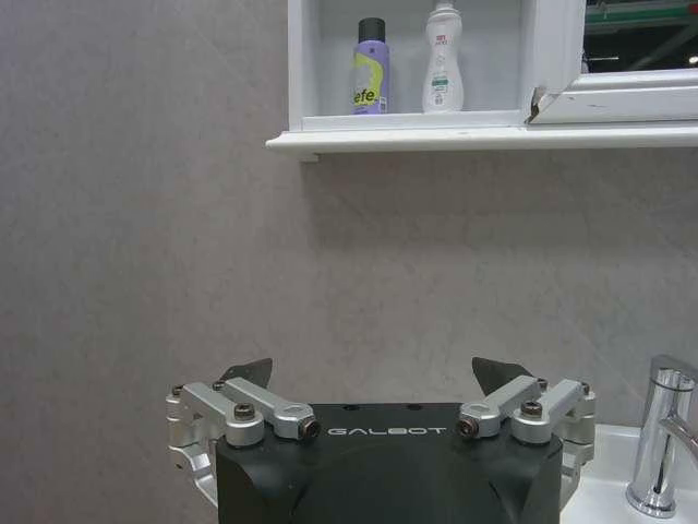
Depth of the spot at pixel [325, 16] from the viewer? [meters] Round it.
Roughly 0.59 m from the viewpoint.
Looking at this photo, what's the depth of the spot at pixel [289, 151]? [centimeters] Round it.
I'd estimate 51 cm.
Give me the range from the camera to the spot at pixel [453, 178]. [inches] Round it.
Around 23 in.
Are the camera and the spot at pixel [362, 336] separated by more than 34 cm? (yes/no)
yes
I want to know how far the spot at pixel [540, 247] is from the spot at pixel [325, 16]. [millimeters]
~437 mm
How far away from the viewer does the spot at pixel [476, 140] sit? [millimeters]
Close to 457 mm.
